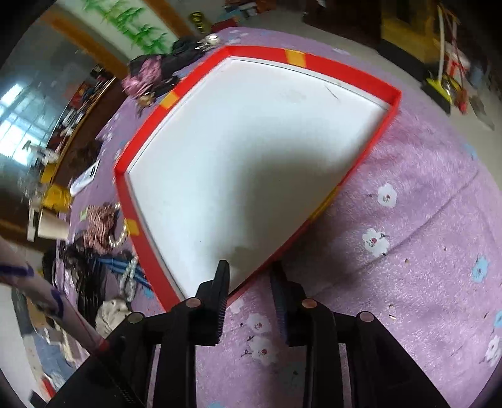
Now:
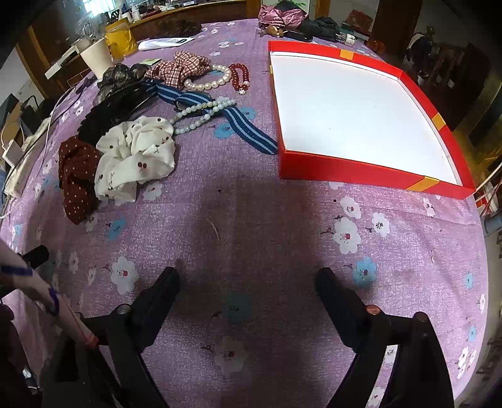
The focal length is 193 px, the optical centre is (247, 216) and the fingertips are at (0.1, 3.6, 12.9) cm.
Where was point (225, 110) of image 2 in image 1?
[136, 275]
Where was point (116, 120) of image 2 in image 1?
[95, 301]
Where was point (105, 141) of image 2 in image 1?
[99, 330]
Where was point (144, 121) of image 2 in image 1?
[106, 309]
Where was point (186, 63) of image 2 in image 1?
[96, 230]
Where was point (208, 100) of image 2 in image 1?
[126, 263]
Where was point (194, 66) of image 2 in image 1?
[102, 228]
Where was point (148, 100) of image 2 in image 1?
[100, 271]
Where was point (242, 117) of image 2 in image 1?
[145, 279]
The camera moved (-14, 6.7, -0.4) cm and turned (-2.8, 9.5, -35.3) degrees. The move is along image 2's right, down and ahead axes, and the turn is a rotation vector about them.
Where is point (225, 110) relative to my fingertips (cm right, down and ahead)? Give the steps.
Match in image 1: (136, 275)
Lens distortion: too large to triangulate
Depth ≈ 16.3 cm
Right of the camera ≈ -2.1 cm
Down from the camera ≈ -10.1 cm
Offset = (right, down, depth) − fingertips = (-2.1, -10.1, 16.3) − (0.1, 3.6, 12.9) = (-2.2, -13.7, 3.4) cm
Between the fingers? no
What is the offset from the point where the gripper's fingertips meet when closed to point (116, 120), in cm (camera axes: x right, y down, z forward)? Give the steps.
Match in image 1: (95, 301)
Lens distortion: too large to triangulate
Depth ≈ 16.7 cm
Right of the camera ≈ -15.4 cm
Down from the camera ≈ -11.3 cm
Offset = (right, down, depth) − fingertips = (-15.4, -11.3, 16.7) − (0.1, 3.6, 12.9) = (-15.5, -14.9, 3.8) cm
Between the fingers? no
